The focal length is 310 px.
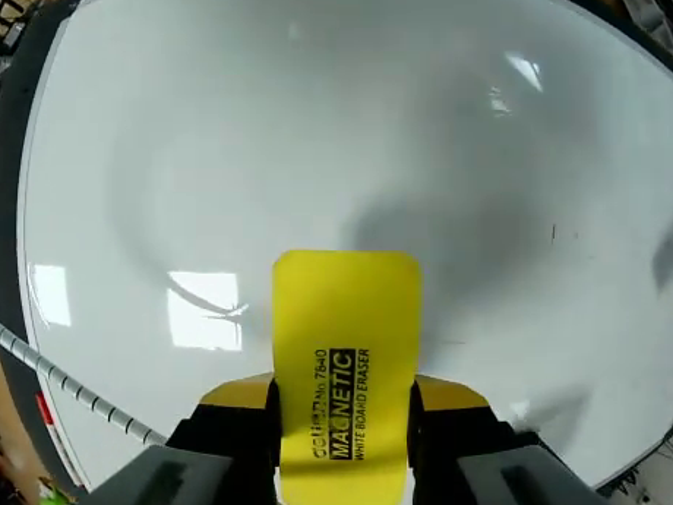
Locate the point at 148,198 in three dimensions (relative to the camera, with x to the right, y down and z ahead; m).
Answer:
(-0.122, -0.034, 0.172)

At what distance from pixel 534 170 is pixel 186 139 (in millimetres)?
232

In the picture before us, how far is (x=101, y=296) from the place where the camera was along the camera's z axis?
176 mm

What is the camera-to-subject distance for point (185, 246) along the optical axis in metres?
0.175

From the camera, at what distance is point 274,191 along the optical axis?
173 millimetres

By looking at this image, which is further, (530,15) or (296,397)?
(530,15)

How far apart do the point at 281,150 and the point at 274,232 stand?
0.048m

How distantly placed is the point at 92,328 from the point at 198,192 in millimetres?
141

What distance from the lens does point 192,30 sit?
16.3 centimetres

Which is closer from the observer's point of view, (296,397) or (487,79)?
(296,397)

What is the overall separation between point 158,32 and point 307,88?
0.137 meters

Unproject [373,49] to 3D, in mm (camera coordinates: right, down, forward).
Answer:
(23, -131, 167)

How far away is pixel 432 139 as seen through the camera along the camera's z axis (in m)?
0.173

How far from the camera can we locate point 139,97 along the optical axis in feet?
0.544

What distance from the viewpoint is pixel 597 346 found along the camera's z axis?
187mm

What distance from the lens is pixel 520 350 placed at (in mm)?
184

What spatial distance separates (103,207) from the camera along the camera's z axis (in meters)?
0.171

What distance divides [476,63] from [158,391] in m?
0.325

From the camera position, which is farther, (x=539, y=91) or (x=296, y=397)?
(x=539, y=91)

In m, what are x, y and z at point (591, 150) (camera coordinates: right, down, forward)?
(0.204, -0.081, 0.174)

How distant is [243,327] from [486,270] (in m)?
0.155
